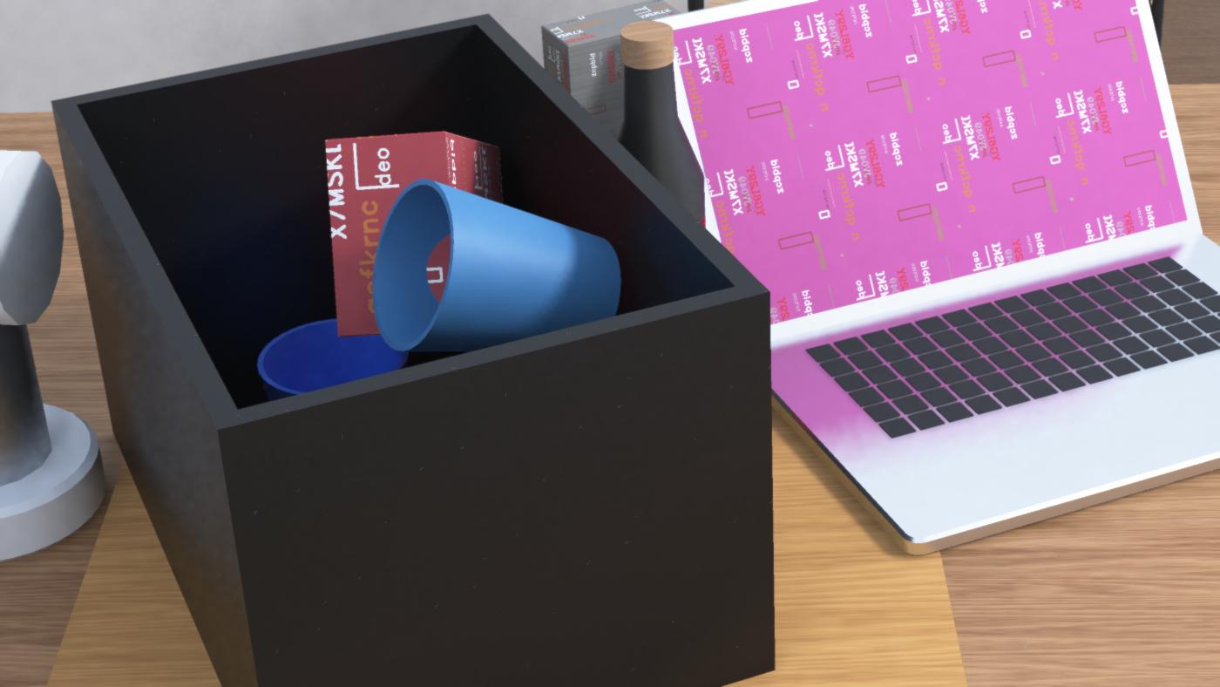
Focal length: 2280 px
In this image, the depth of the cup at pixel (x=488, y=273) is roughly 1.1 meters.
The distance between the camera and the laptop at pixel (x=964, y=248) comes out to 1.5 meters.
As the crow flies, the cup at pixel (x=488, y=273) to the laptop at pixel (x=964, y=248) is 0.5 meters.
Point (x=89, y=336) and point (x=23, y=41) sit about 2.1 meters from each other.
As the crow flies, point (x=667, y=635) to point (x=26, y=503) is 0.4 meters.
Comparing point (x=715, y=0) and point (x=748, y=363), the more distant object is point (x=715, y=0).
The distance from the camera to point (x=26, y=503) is 1.3 meters.
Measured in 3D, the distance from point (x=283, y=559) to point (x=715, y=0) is 1.8 meters.
